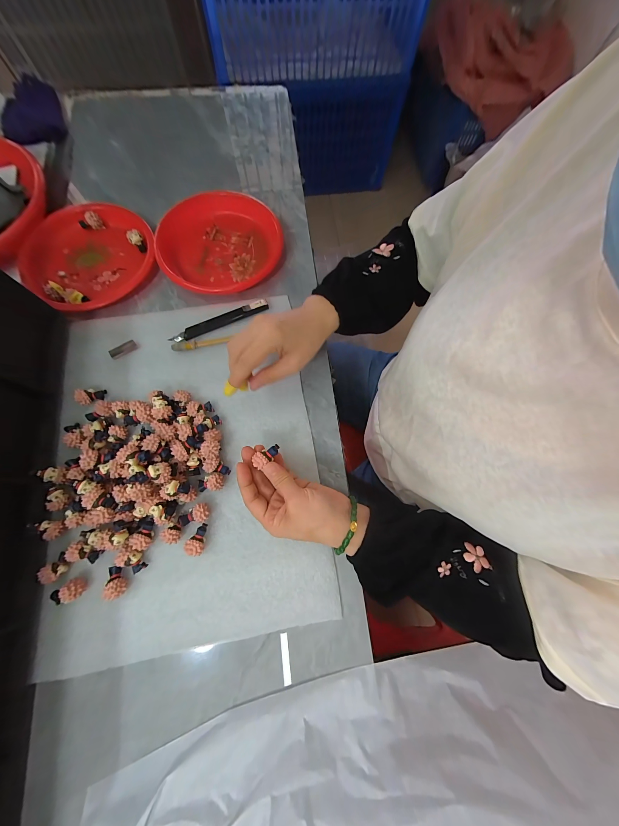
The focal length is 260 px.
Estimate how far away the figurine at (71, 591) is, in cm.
26.5
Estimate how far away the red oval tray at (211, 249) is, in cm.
38.5
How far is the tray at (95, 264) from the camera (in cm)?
37.7
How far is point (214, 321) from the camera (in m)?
0.352
